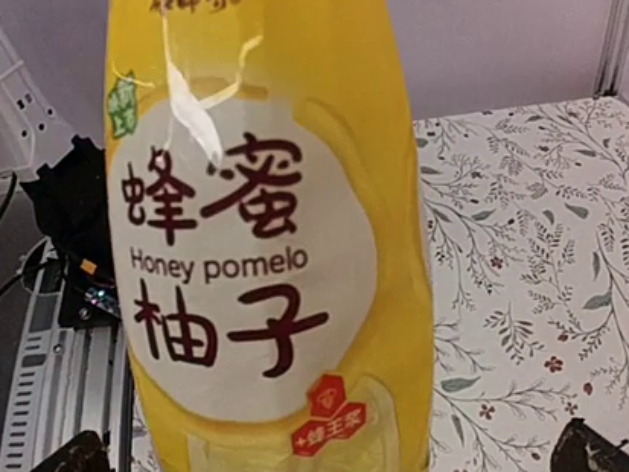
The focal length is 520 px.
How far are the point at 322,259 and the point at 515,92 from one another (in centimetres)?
77.3

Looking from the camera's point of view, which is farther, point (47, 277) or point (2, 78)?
point (47, 277)

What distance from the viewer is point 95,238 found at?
49.8 centimetres

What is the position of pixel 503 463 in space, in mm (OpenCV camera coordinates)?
(149, 185, 372)

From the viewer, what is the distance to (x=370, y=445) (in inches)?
3.54

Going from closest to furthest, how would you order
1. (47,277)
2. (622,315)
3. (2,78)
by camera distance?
(2,78), (622,315), (47,277)

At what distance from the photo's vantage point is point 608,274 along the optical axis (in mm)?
482

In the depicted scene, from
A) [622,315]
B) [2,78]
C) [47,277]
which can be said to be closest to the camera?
[2,78]

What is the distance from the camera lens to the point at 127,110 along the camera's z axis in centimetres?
7.6

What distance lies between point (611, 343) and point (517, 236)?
6.20 inches

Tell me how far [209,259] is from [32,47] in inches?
26.41

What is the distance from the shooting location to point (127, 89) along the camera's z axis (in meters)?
0.076

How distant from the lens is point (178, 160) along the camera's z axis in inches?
2.91

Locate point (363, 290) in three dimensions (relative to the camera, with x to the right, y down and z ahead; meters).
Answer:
(0.008, 0.009, 0.083)

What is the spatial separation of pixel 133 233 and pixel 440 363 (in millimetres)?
404

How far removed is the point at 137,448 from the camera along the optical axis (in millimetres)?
407

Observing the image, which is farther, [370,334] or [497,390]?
[497,390]

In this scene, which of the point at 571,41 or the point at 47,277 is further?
the point at 571,41

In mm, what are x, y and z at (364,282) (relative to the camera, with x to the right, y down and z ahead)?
(8, 7, 83)

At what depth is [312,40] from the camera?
2.86 inches

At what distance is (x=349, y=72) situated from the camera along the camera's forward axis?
0.076 metres

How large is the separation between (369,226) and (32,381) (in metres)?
0.495
